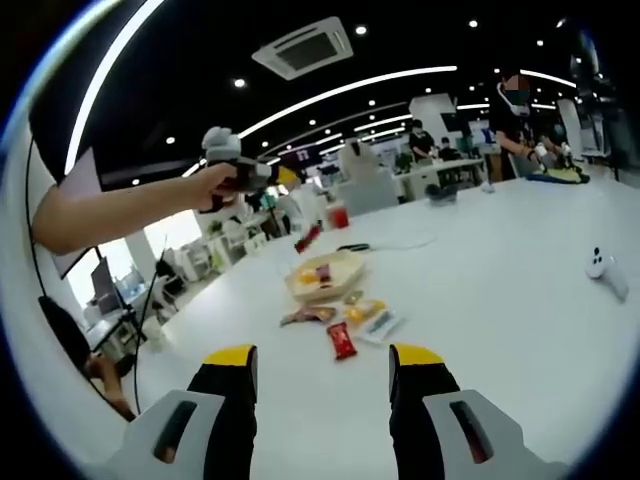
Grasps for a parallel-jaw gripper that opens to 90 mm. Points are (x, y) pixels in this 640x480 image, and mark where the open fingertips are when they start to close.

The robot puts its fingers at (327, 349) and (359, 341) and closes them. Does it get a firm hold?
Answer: Yes

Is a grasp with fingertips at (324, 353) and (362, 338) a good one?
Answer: Yes

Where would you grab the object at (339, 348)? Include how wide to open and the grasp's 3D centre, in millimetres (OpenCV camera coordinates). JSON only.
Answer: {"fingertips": [[329, 349], [355, 336]], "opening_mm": 46, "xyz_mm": [28, 149, 309]}

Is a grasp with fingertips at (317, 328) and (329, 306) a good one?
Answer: Yes

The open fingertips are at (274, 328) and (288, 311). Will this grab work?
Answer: No

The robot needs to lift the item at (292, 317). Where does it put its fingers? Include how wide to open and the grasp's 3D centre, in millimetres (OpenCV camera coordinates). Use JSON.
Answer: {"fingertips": [[315, 329], [329, 304]], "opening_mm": 75, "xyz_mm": [-2, 132, 394]}

